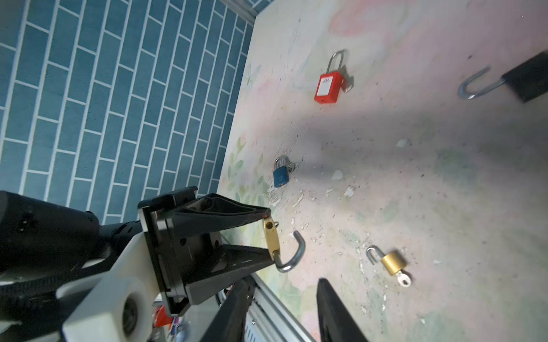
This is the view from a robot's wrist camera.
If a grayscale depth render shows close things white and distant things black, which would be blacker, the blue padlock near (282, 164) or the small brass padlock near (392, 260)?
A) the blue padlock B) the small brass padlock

A) the blue padlock

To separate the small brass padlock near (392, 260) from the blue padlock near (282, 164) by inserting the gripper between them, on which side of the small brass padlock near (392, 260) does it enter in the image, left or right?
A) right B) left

B) left

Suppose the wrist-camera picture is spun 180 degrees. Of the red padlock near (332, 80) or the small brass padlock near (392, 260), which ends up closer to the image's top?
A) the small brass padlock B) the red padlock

A) the small brass padlock

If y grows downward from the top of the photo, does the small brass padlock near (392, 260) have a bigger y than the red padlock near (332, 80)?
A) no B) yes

B) yes

